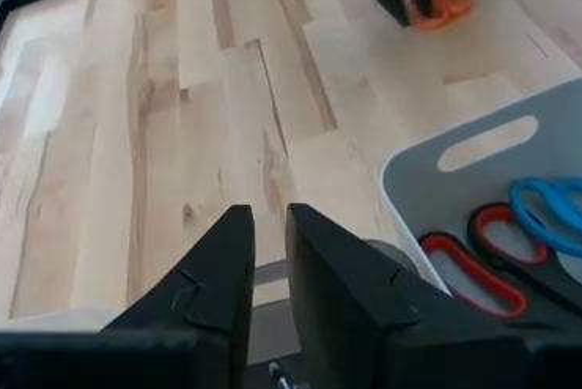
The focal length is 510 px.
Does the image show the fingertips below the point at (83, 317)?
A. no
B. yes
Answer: A. no
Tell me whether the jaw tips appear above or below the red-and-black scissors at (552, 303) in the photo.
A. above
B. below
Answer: A. above
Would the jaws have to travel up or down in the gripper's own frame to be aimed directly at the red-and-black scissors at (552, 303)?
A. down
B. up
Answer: A. down
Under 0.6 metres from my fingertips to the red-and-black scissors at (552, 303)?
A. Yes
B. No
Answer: A. Yes
